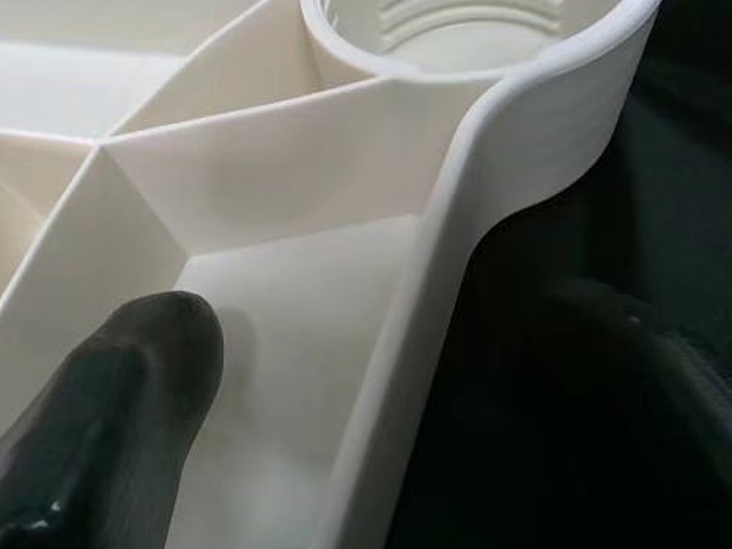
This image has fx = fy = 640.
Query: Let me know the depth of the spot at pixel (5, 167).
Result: 4.7 inches
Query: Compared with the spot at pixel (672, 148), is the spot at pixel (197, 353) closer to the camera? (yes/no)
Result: yes
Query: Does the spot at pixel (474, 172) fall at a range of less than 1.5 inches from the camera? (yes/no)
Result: no
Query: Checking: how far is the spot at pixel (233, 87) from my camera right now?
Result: 4.7 inches
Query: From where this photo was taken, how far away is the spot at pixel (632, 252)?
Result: 4.2 inches
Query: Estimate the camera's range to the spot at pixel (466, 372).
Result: 4.1 inches
